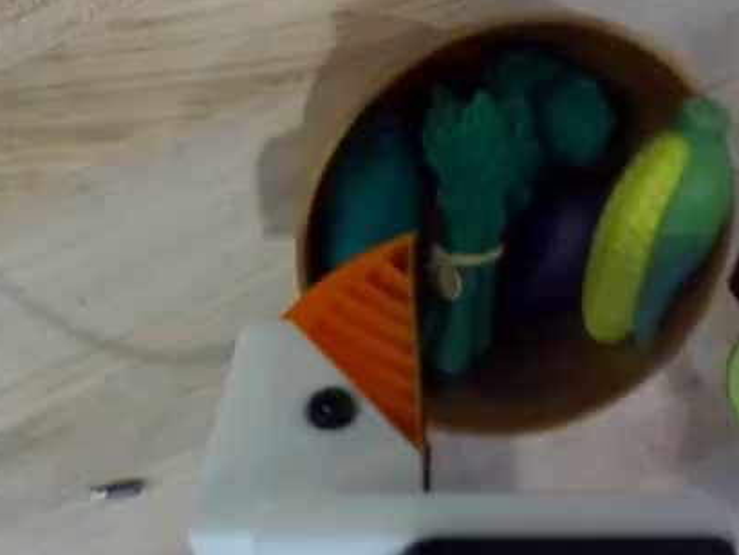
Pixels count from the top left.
- Please tell me the depth of the spot at x=562, y=357 as seen from the camera. Use cm.
- 24.2 cm
- Say the depth of the spot at x=190, y=109. Use cm.
- 28.1 cm
- Is the spot at x=557, y=223 less than 60 cm out from the lens? (Y/N)
- Y
- Say how far the spot at x=190, y=109 is from the spot at x=255, y=141. Use cm.
- 2.9 cm
- What's the distance from my viewpoint to the spot at x=551, y=100? Use cm.
- 21.6 cm
